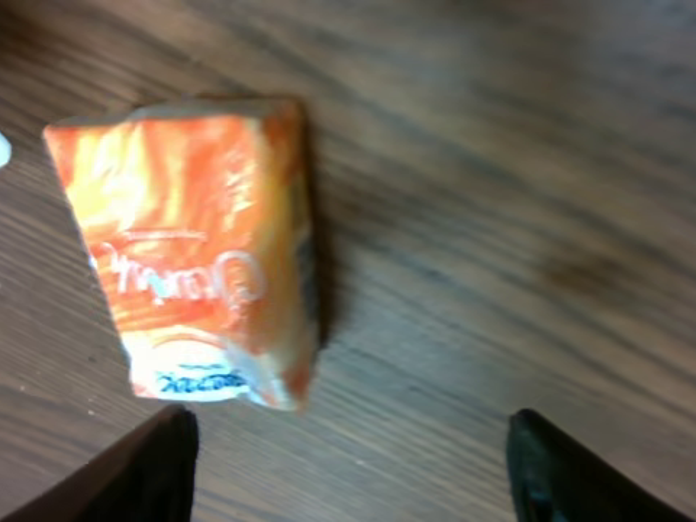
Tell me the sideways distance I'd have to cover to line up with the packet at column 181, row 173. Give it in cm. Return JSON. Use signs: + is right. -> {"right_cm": -3.6}
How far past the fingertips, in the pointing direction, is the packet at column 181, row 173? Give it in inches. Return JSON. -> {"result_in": 0.8}
